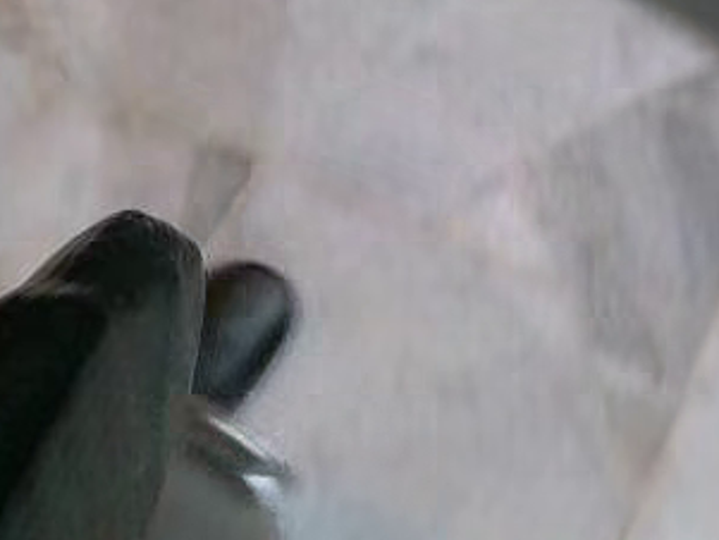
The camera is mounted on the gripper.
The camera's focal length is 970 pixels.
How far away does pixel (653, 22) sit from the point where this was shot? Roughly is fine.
about 27 inches

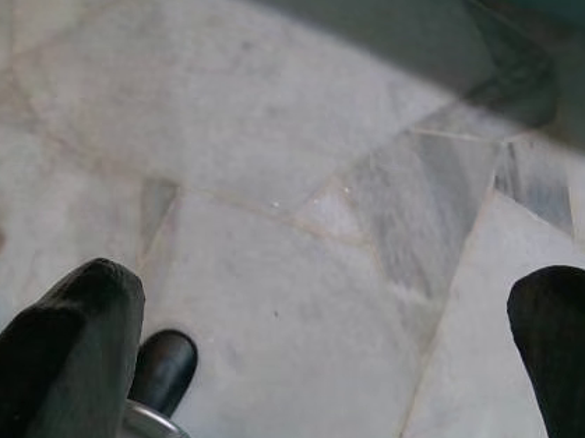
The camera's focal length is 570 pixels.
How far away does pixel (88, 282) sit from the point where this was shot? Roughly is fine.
about 3 inches

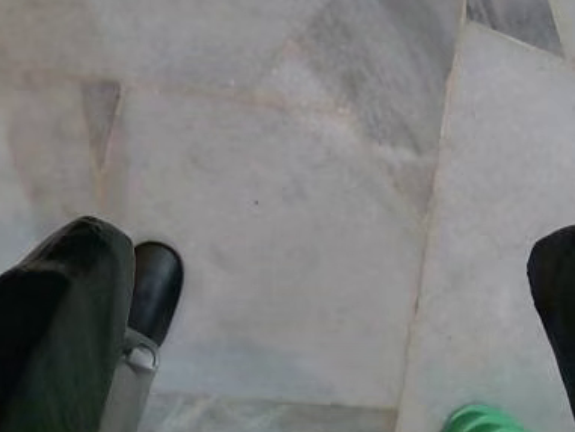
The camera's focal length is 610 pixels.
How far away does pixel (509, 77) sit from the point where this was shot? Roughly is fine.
about 27 inches

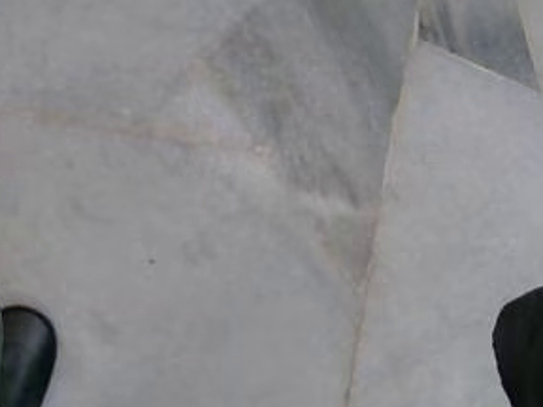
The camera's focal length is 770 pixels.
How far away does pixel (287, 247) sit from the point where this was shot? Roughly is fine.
about 26 inches

